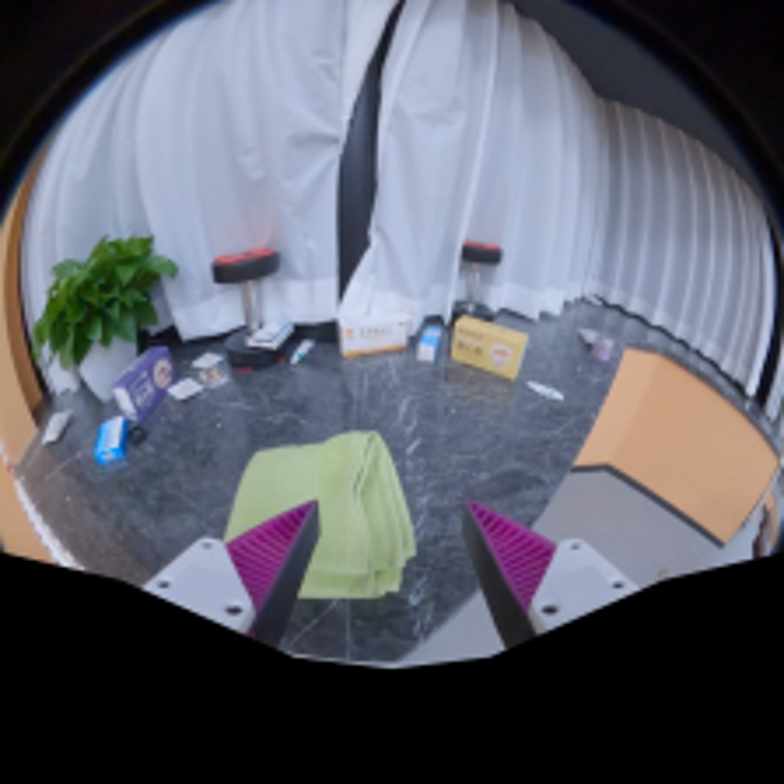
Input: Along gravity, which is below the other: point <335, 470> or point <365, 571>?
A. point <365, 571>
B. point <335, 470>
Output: A
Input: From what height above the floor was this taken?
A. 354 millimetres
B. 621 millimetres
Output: A
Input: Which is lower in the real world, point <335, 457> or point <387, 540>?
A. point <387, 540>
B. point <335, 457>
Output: A
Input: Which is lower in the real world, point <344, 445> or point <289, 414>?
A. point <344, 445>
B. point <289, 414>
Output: B
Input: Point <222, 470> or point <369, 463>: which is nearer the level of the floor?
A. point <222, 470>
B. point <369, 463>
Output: A
